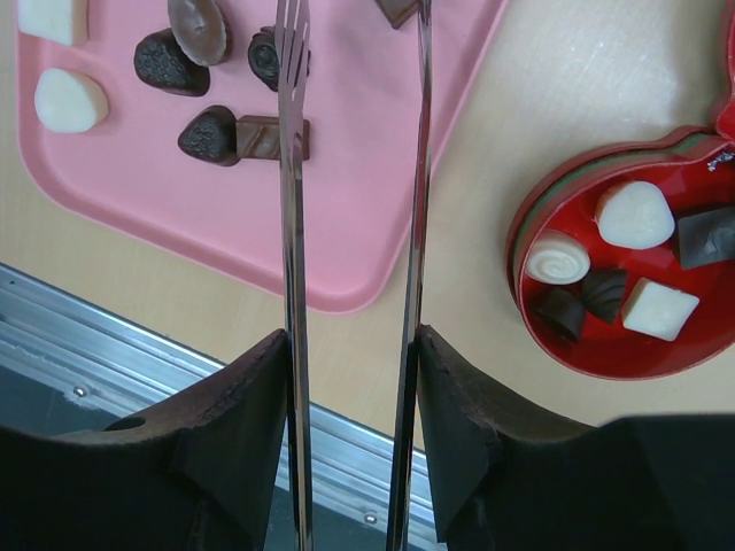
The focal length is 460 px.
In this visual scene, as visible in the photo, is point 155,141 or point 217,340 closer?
point 155,141

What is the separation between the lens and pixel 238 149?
225mm

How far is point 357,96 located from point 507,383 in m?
0.19

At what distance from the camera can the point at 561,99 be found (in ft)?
0.69

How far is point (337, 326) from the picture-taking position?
0.925 ft

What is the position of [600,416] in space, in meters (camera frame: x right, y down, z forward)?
(0.143, 0.085, 0.279)

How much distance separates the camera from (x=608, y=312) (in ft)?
0.73

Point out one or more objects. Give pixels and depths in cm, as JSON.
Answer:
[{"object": "open round red tin", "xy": [524, 247], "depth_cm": 21.2}]

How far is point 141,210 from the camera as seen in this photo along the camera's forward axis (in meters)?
0.27

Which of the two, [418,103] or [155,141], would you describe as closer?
[418,103]

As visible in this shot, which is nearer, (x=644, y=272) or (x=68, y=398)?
(x=644, y=272)

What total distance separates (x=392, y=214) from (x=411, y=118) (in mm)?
50

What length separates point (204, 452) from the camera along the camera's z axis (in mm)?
71

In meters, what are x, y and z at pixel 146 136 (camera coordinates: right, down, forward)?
(-0.122, -0.078, 0.245)

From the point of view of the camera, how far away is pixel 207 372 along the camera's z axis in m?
0.32

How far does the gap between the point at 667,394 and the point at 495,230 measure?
0.15 metres

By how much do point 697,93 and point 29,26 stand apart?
310 millimetres

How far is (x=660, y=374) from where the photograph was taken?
22.0 centimetres
